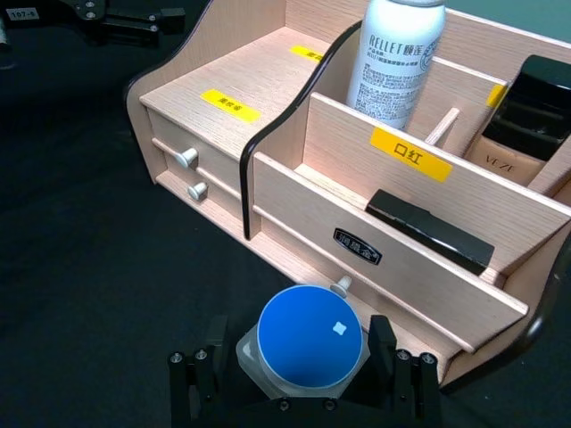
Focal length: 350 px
Operator: Work out how far point x=29, y=216 is from the camera's viewpoint. Use centimetres. Return JSON.
Robot: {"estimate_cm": 28.4}
Operator: Distance, the flat black stick located at x=428, y=232 to the watermelon frost located at x=308, y=342 in centimetres? Return JSON.
Robot: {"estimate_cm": 9.8}
Operator: Give me the depth of the tiered storage box located at x=268, y=99. Use centimetres. Return JSON.
Robot: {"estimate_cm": 26.0}
Operator: Taking 9.6 cm as the threshold, is point x=273, y=175 beyond it from the camera? Return JSON.
Robot: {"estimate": true}
Operator: What's the depth to the black-capped beige bottle located at x=522, y=117 in centimetres? Return JSON.
Robot: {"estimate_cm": 18.4}
Operator: Tell me: point x=138, y=118 or the watermelon frost located at x=308, y=342, which is nearer the camera? Return JSON.
Robot: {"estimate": "watermelon frost located at x=308, y=342"}
Operator: What is the distance between the camera and the flat black stick located at x=428, y=232 in centimetres? Return JSON.
Robot: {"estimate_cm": 20.9}
